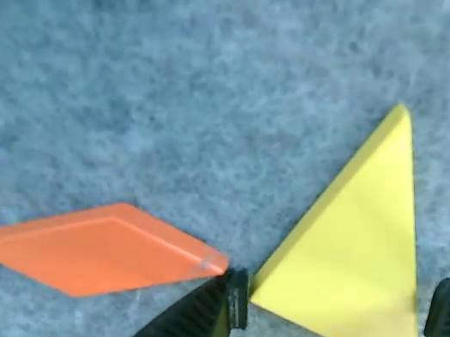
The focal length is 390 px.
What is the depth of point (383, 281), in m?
0.10
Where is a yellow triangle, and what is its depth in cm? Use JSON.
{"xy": [356, 248], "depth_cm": 10.0}
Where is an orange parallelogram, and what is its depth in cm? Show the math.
Position in the image: (99, 248)
Edge pixels: (3, 265), (190, 236)
Size in the image = sqrt((190 - 3)^2 + (265 - 236)^2) = 189 px
Real size: about 5.4 cm
Distance from the camera = focal length * real size / size in the image = 390 * 5.4 / 189 = 11.1 cm
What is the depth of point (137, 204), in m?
0.11
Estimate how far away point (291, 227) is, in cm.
11.0
